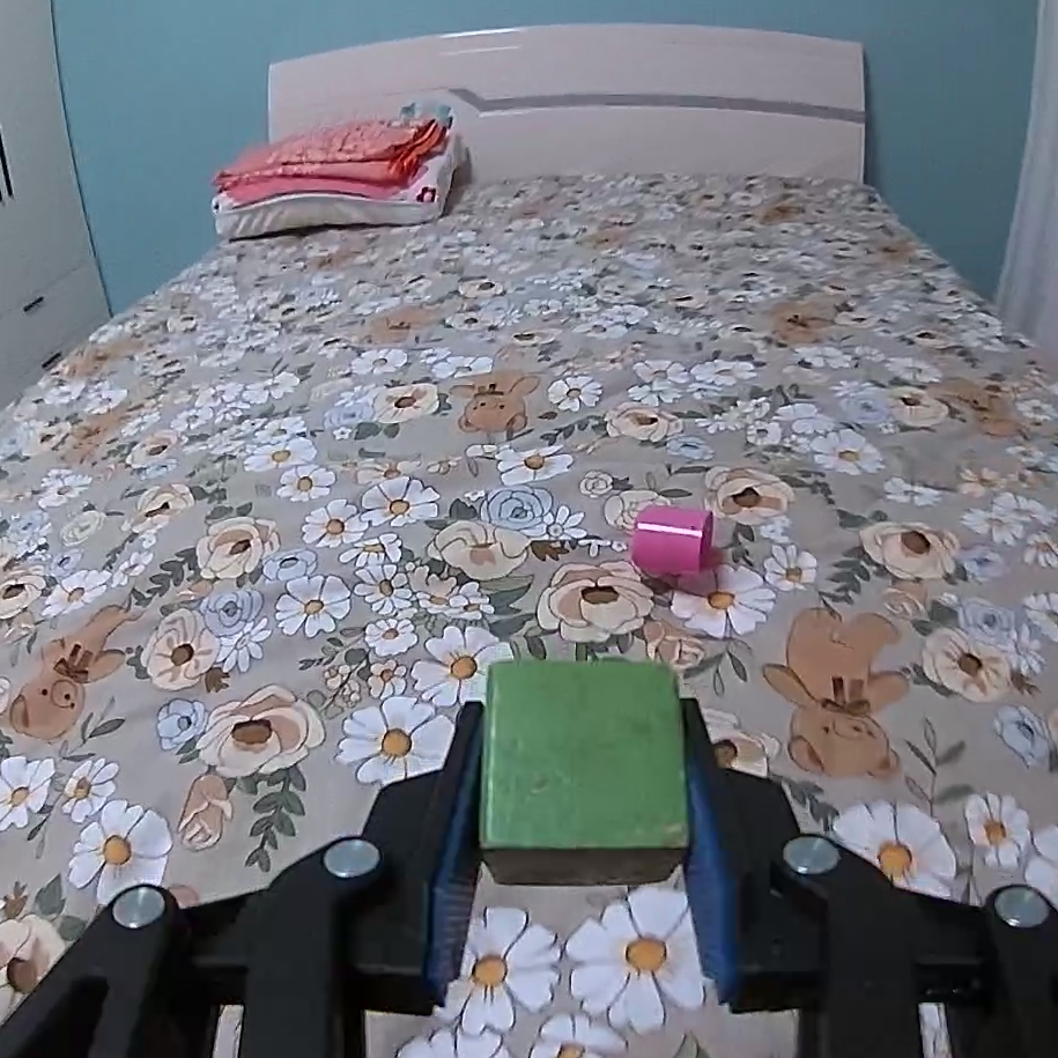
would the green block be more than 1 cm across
yes
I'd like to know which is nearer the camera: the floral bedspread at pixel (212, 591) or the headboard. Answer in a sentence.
The floral bedspread is closest.
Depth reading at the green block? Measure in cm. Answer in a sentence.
I'd estimate 9.8 cm.
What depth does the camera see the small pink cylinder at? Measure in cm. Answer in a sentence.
It's 53.2 cm away.
